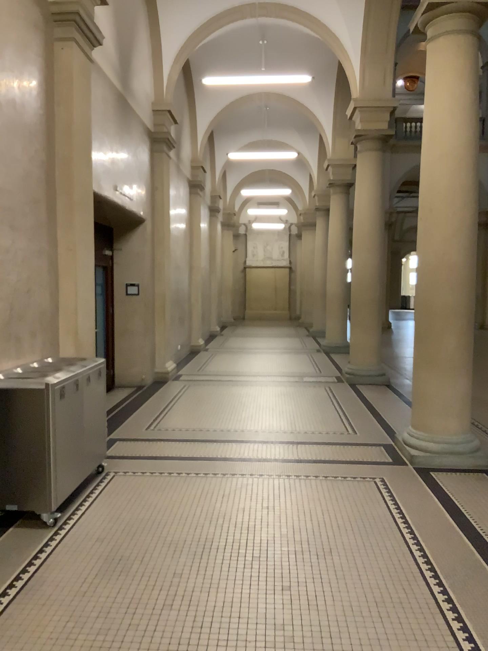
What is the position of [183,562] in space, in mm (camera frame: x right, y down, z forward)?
(-356, 1444, 3230)

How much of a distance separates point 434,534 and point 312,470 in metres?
1.33

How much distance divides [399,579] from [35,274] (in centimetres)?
354

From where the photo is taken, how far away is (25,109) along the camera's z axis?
14.4 feet

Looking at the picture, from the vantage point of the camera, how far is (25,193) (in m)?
4.42

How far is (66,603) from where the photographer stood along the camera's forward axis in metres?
2.83

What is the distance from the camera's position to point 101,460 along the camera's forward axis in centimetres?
491

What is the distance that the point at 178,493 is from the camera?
4.23 m

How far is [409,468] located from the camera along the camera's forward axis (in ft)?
15.8

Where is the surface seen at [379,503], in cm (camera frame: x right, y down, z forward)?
(101, 138, 405)

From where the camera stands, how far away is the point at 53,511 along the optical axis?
3760mm

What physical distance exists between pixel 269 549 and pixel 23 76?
3972mm

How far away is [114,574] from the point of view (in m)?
3.09

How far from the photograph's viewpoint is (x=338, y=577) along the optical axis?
3.07 m

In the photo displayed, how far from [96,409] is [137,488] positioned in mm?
830

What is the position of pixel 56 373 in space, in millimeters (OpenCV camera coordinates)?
(-1356, 402, 3949)

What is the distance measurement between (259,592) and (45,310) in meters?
3.02
